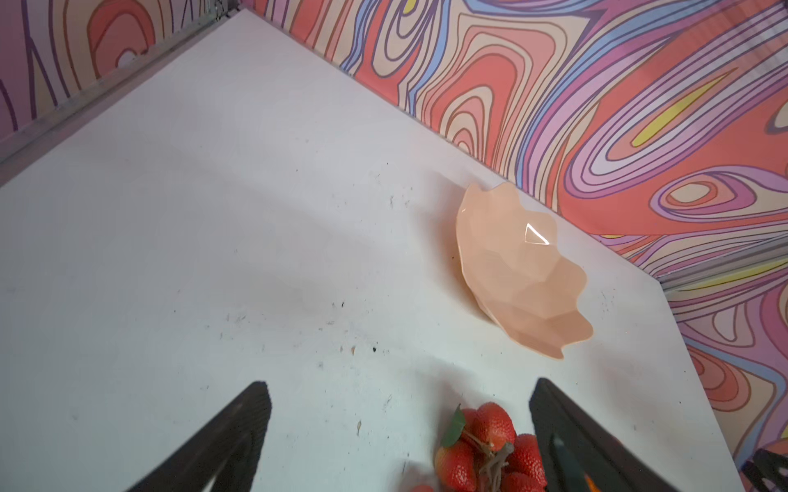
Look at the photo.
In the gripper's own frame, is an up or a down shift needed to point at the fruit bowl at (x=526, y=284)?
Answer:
To aim directly at the fruit bowl at (x=526, y=284), the end effector must shift, in its own frame, down.
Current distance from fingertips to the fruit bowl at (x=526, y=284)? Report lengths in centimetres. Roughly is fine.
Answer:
Distance from the claw tips to the fruit bowl at (x=526, y=284) is estimated at 41 centimetres.
